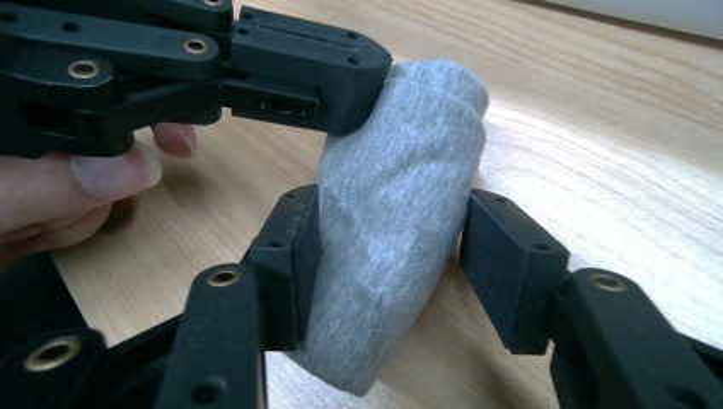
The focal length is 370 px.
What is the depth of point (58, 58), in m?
0.075
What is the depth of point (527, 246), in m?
0.067
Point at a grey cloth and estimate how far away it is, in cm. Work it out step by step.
Pixel: (398, 169)
Opposite edges: (321, 207), (453, 241)
Size in pixels = sqrt((453 - 321)^2 + (241 - 207)^2) = 136 px
Actual size ≈ 3.2 cm
Distance from the camera = focal length * actual size / size in pixels = 370 * 3.2 / 136 = 8.7 cm
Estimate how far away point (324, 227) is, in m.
0.087
